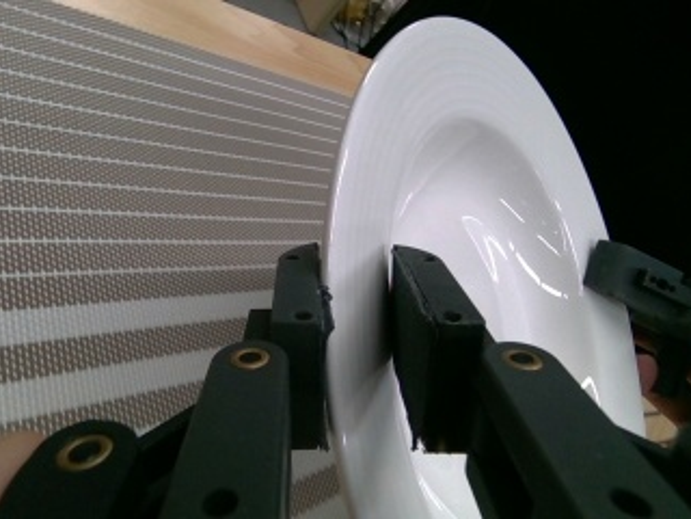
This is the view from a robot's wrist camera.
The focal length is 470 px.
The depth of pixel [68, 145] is 18.0 centimetres.
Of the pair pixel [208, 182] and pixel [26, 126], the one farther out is pixel [208, 182].
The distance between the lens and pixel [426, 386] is 7.5 centimetres.
